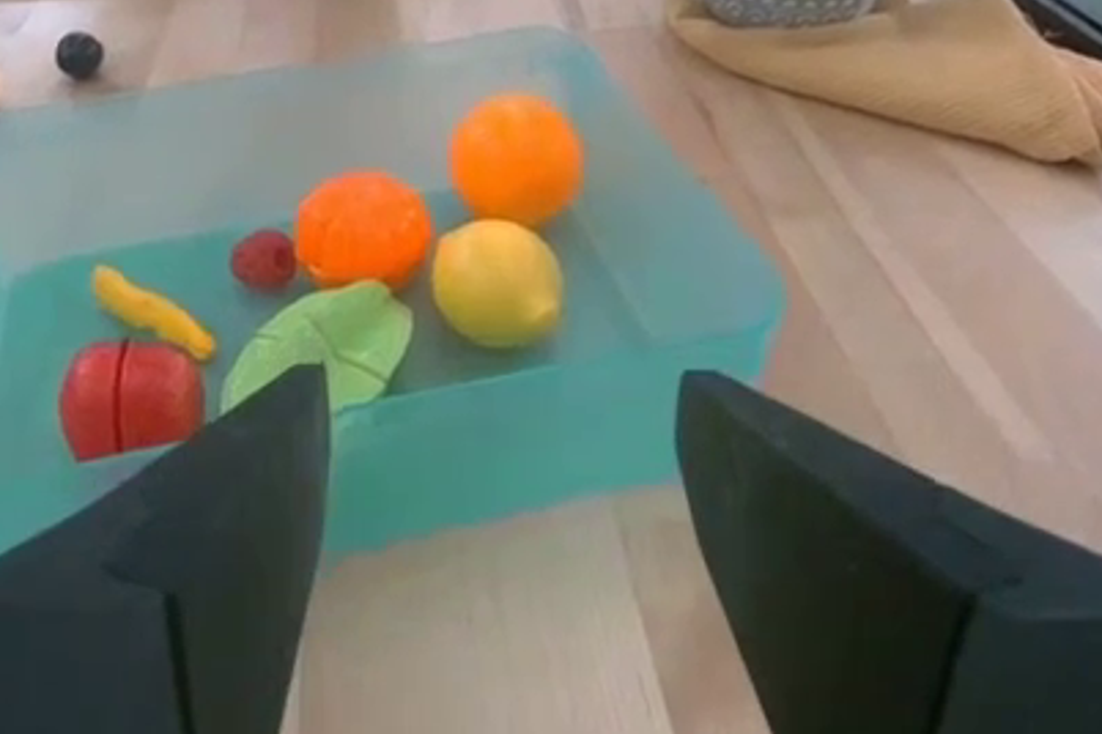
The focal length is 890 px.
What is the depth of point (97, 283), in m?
0.345
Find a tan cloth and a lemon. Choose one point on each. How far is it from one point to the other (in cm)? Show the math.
Tan cloth: at (944, 67), depth: about 40.8 cm
Lemon: at (494, 267), depth: about 29.6 cm
Offset across the image: about 23.7 cm
Depth offset = 40.8 - 29.6 = 11.2 cm
Total distance = sqrt(offset across the image^2 + depth offset^2) = sqrt(23.7^2 + 11.2^2) = 26.2 cm
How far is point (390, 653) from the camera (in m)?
0.233
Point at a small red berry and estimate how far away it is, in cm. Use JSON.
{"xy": [261, 261], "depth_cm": 34.1}
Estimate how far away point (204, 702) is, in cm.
6.3
